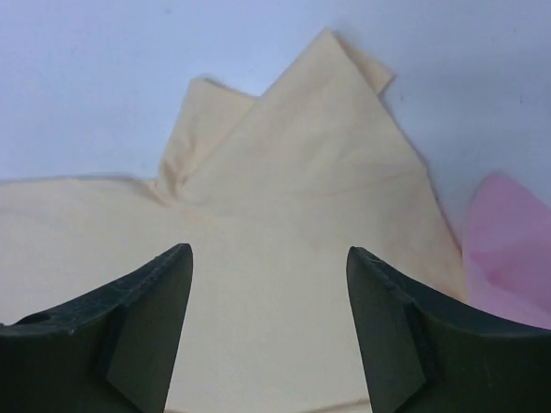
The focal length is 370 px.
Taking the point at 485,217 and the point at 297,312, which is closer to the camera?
the point at 485,217

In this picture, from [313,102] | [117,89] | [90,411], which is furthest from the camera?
[117,89]

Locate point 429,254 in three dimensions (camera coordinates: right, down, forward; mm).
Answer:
(123, 39, 292)

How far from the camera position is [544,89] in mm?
249

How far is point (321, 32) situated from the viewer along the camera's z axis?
27.1 centimetres

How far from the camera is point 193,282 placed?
35.0cm

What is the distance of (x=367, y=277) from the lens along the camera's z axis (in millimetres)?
115

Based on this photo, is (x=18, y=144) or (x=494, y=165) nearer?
(x=494, y=165)

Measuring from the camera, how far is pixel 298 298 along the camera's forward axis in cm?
32.9

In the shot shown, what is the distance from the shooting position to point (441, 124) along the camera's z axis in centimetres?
26.9

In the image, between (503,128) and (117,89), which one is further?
(117,89)

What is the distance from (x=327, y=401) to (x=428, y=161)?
23.9 cm

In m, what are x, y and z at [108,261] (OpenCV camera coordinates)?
(-0.167, 0.055, 0.367)

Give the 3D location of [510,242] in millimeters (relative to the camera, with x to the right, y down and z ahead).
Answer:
(164, 25, 253)

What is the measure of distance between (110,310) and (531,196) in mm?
290

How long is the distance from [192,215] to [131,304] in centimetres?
25.2

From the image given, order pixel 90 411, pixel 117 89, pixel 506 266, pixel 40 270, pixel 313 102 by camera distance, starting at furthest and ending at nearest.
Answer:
pixel 40 270
pixel 117 89
pixel 313 102
pixel 506 266
pixel 90 411

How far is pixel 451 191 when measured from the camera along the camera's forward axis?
0.909 ft

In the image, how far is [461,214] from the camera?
279 mm

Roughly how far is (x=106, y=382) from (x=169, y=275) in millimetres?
45

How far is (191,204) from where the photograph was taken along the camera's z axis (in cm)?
33.1

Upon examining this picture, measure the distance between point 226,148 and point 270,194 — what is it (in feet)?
0.177

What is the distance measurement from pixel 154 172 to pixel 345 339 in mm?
228
